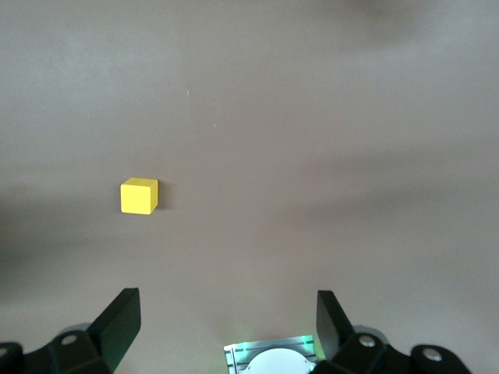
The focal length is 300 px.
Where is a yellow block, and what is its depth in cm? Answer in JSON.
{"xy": [139, 191], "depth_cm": 49.5}
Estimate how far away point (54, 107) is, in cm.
50.5
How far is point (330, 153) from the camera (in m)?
0.538
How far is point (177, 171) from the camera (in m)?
0.541
